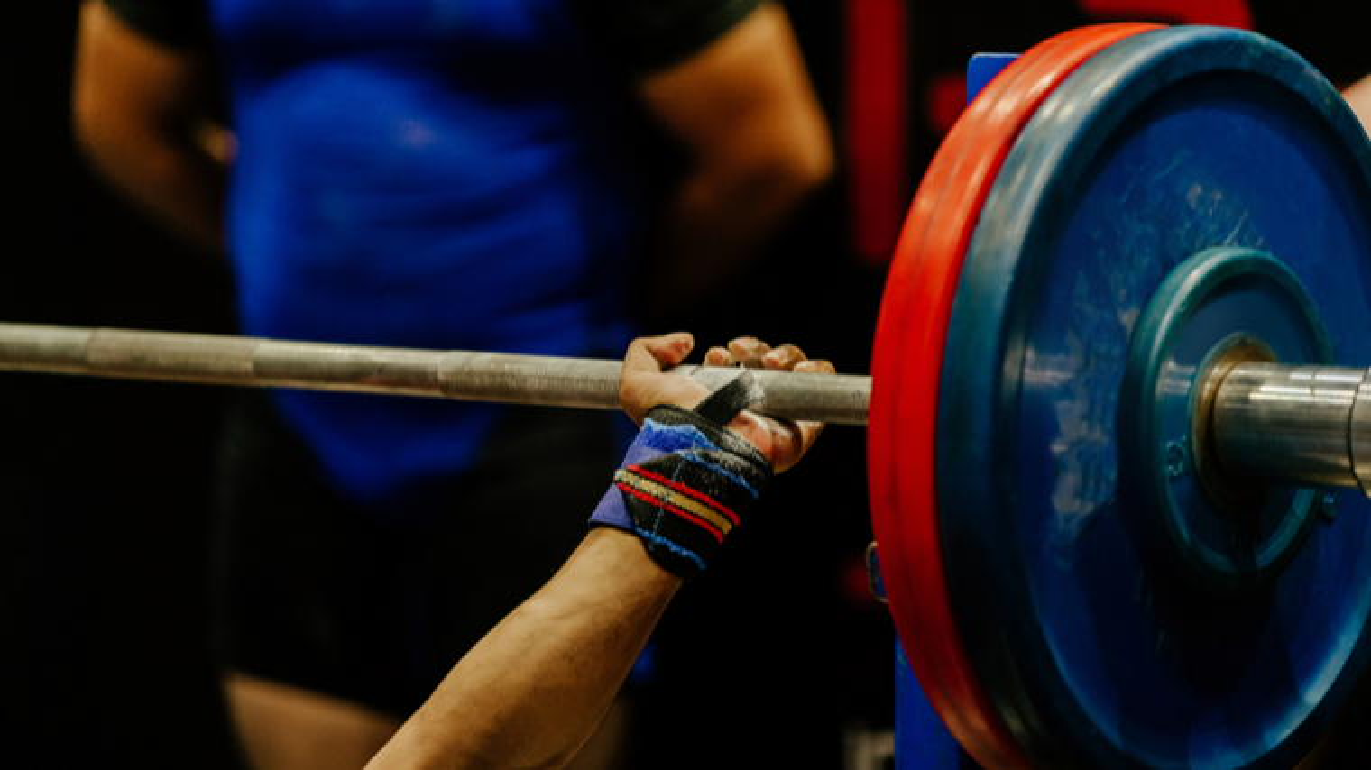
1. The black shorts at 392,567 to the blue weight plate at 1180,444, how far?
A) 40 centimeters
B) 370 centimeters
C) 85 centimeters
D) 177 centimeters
C
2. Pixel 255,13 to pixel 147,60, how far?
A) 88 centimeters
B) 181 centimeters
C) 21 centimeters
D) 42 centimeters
C
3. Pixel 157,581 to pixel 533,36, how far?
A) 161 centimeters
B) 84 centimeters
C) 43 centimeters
B
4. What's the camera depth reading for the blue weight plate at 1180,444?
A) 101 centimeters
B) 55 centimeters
A
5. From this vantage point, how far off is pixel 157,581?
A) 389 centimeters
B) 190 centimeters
B
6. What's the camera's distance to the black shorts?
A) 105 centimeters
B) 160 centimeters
B
